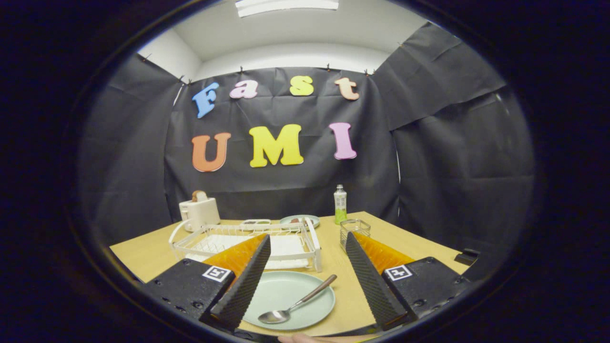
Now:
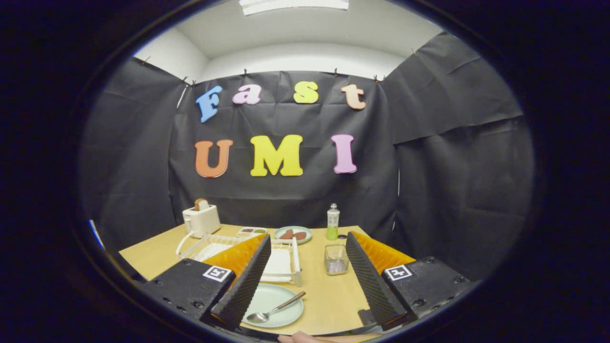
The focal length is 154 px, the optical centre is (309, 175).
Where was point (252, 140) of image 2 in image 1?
[251, 131]
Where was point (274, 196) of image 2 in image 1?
[276, 186]
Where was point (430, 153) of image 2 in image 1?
[426, 134]
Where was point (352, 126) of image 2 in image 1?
[348, 115]
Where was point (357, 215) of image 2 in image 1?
[362, 200]
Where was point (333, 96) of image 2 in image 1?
[328, 89]
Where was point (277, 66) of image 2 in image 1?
[271, 64]
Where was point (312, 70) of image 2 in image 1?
[306, 66]
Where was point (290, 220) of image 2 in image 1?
[294, 210]
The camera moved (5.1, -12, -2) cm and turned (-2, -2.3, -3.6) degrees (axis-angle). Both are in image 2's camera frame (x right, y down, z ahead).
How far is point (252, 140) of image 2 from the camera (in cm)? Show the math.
In image 1: (251, 131)
Lens distortion: too large to triangulate
Depth ≈ 94.9 cm
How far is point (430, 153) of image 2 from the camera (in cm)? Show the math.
In image 1: (426, 134)
Lens distortion: too large to triangulate
Depth ≈ 66.9 cm
